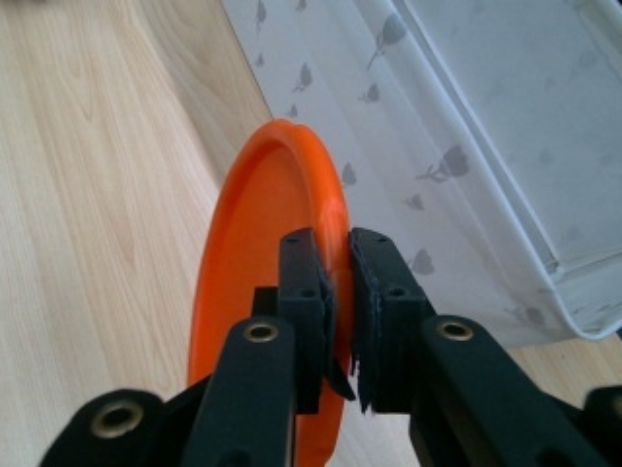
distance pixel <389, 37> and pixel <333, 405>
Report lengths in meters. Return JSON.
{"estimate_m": 0.241}
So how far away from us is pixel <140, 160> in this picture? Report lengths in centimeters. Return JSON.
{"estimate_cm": 37.8}
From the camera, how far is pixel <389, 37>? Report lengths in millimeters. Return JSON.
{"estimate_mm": 269}
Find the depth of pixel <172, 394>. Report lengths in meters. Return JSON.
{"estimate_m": 0.318}
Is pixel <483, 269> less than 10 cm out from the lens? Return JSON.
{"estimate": false}
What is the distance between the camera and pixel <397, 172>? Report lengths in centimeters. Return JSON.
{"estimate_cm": 29.6}
